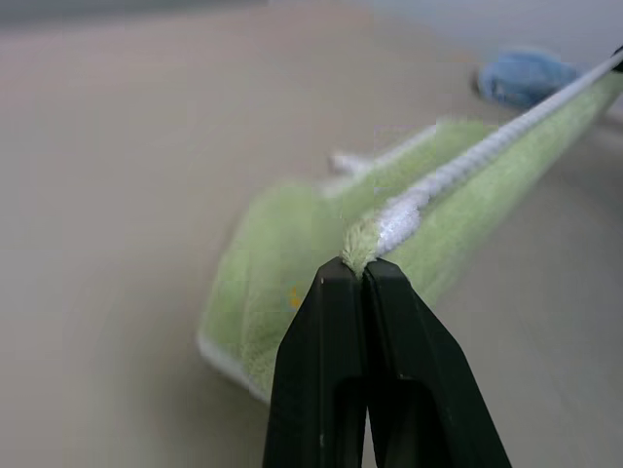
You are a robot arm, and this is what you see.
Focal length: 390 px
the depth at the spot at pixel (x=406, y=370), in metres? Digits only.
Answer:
0.060
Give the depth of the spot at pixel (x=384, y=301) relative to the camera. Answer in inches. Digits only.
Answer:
2.8
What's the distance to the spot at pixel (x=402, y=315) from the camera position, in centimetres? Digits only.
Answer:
6.9
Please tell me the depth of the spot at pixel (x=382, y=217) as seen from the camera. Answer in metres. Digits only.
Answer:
0.098
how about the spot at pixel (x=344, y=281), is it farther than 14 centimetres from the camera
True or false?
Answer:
False
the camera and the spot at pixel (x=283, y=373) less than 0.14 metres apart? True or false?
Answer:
True
